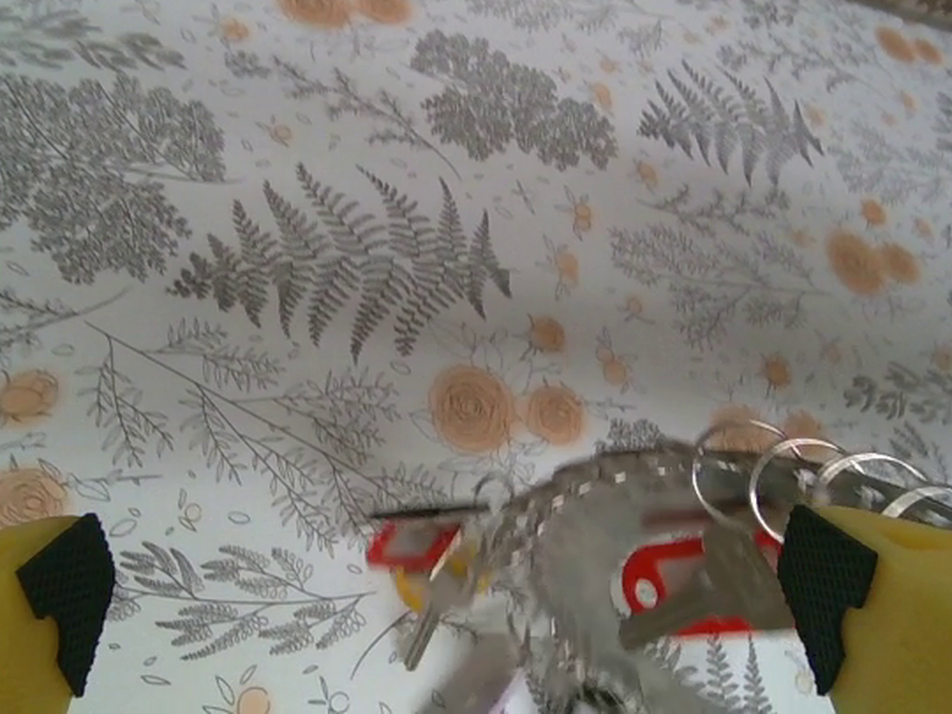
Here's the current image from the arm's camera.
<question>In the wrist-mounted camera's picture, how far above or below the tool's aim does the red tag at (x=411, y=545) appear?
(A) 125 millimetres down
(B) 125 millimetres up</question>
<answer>(A)</answer>
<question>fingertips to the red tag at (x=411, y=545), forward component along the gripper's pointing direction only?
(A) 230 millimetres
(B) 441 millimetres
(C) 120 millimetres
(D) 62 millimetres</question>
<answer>(C)</answer>
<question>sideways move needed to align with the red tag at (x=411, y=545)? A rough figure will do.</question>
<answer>9 millimetres to the left</answer>
